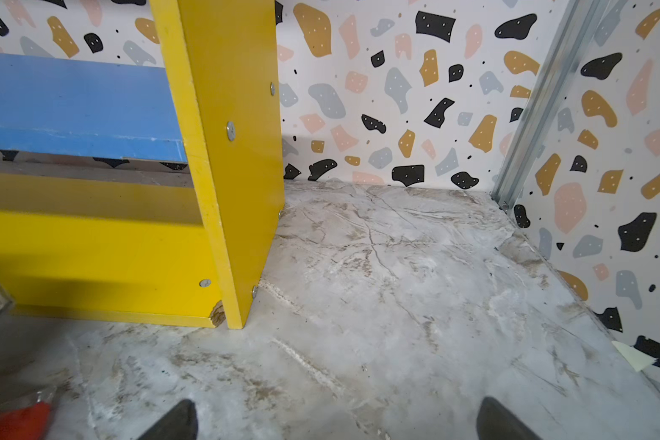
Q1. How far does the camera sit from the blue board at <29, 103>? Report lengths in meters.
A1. Estimated at 0.172 meters.

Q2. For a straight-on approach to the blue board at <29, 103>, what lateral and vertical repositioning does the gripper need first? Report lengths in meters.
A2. Just 0.185 meters left and 0.085 meters up.

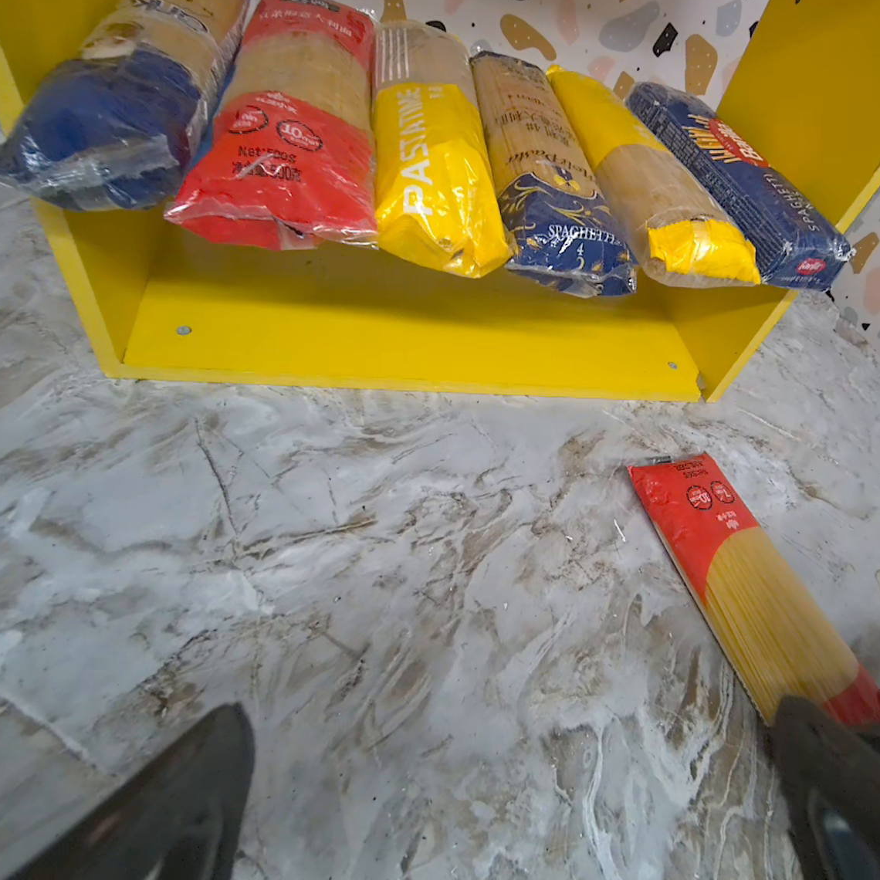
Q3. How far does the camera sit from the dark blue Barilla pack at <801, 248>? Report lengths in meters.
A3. Estimated at 0.356 meters.

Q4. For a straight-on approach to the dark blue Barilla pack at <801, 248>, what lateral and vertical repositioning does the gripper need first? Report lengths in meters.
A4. Just 0.199 meters right and 0.039 meters up.

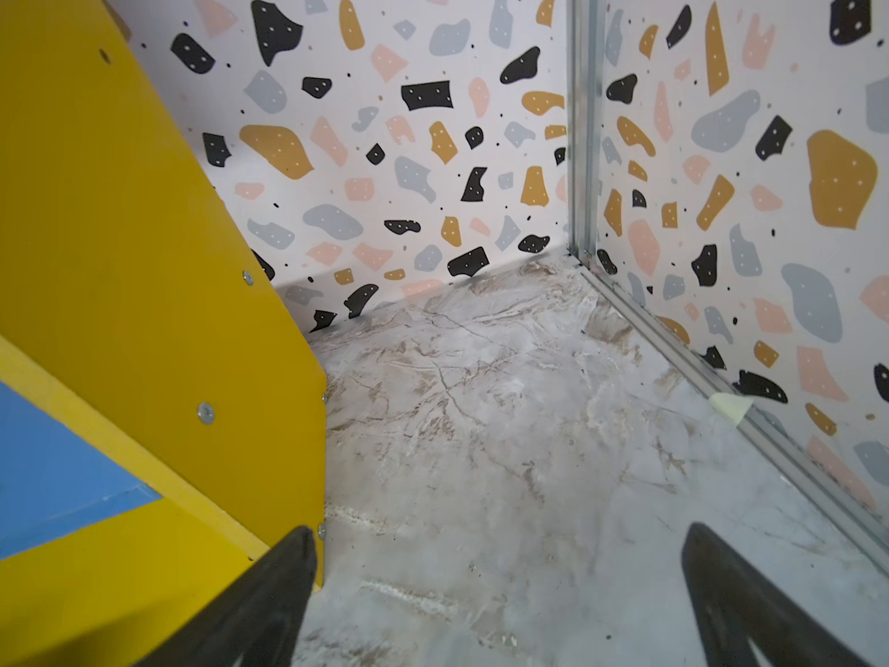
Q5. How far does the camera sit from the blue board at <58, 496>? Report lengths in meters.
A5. Estimated at 0.153 meters.

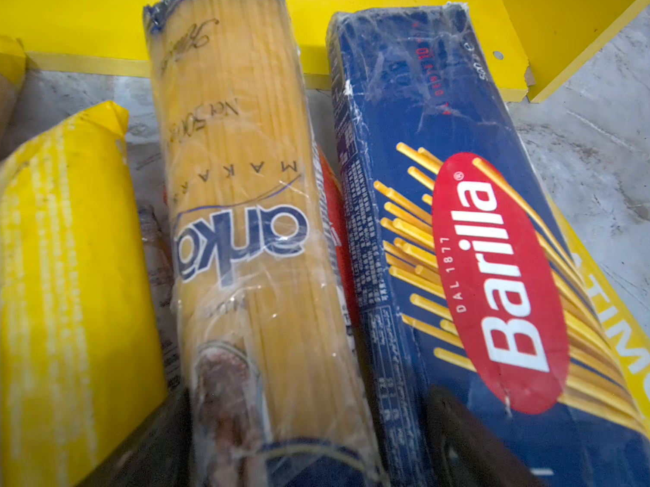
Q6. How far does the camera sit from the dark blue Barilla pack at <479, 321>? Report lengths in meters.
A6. Estimated at 0.097 meters.

